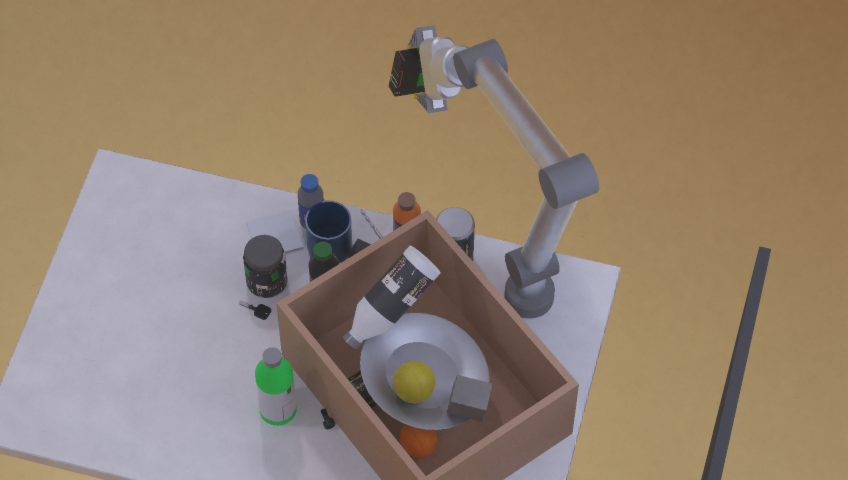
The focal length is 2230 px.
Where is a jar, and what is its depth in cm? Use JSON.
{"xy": [265, 266], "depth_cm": 368.3}
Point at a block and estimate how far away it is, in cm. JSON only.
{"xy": [469, 398], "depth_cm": 351.0}
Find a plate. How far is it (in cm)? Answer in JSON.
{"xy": [428, 349], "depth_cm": 361.4}
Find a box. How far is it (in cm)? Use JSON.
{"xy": [406, 73], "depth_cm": 388.8}
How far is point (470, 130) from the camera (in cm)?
495.8
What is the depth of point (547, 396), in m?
3.479
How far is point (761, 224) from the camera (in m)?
4.831
